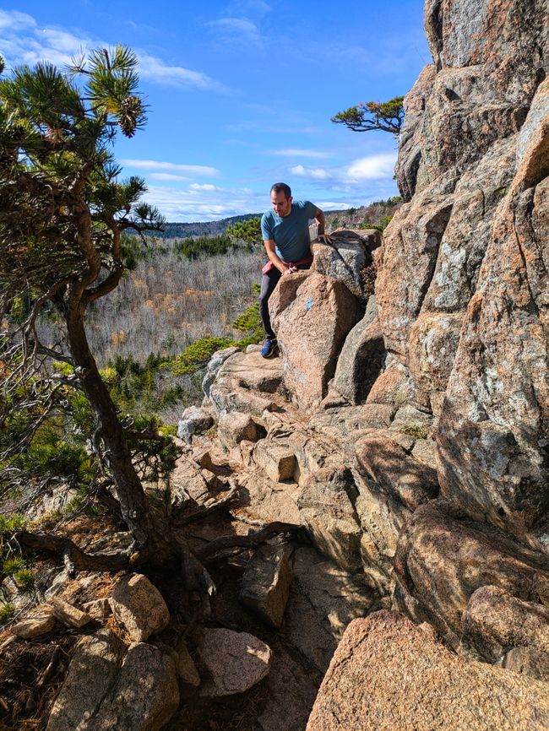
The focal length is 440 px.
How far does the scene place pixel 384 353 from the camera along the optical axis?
6.21 metres

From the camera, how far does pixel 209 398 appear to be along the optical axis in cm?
999

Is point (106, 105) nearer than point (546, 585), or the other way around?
point (106, 105)

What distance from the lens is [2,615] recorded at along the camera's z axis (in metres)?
2.87

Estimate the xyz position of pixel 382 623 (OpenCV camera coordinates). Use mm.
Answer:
(639, 1532, 2605)

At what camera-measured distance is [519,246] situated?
11.2 feet

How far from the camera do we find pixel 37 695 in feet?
10.6

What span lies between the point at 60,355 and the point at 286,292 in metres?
4.86

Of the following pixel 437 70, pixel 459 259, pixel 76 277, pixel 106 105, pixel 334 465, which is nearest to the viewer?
pixel 106 105

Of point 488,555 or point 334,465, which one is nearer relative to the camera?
point 488,555

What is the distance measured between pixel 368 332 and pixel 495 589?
4.02 metres

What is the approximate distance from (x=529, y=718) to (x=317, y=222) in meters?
7.09

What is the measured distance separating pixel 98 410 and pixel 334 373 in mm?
3957

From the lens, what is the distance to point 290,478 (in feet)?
21.3

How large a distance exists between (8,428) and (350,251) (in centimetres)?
539

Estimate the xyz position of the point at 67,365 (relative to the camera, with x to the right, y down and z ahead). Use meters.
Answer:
(-2.03, 0.00, 4.31)

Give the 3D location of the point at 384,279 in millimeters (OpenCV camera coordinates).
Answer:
(1446, -1125, 5758)

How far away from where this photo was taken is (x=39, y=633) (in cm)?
352

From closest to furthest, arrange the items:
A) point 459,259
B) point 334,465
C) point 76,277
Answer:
point 76,277 → point 459,259 → point 334,465

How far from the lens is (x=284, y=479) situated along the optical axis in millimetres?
6453

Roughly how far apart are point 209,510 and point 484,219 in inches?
194

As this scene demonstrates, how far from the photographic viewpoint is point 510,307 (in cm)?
352

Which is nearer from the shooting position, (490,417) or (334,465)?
(490,417)
